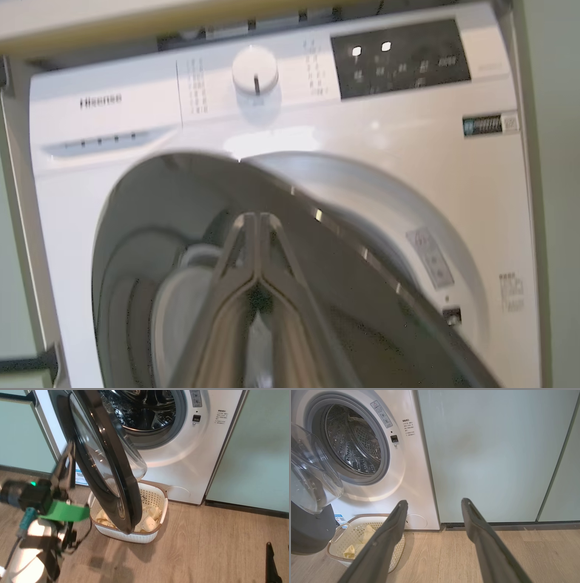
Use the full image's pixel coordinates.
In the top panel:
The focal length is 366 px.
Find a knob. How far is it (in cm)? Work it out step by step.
Pixel: (254, 70)
Opposite edges: (255, 45), (255, 96)
Size in pixels = 96 - 45 = 51 px
Real size ≈ 5.6 cm
Distance from the camera = focal length × real size / size in pixels = 366 × 5.6 / 51 = 40.2 cm
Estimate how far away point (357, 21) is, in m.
0.41
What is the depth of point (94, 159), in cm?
44.7
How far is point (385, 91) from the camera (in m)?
0.41
